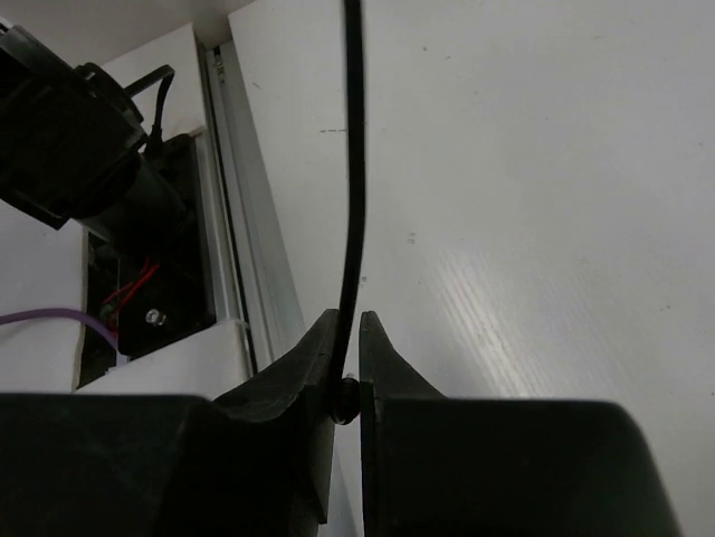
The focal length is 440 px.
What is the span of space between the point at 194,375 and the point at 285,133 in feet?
0.679

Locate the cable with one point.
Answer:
(354, 168)

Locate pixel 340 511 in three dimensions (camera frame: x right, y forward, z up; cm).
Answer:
(-0.6, 9.5, -5.4)

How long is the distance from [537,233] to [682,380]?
103 millimetres

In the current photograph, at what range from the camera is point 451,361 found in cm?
23.5

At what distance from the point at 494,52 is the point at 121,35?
413 millimetres

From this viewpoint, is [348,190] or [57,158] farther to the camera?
[348,190]

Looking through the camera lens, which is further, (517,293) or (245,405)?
(517,293)

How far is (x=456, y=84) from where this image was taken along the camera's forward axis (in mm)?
338

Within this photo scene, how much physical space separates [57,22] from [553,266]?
0.551 meters

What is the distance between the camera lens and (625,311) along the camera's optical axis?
0.729ft

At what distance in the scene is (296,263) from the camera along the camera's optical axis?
11.72 inches

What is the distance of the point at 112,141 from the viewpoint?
0.246m

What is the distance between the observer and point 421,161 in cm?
31.1

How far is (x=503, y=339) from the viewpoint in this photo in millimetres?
233

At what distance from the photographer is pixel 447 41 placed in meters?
0.367

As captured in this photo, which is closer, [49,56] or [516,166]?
[49,56]

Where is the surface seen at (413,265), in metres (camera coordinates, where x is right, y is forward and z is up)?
(0.029, 0.271, 0.000)
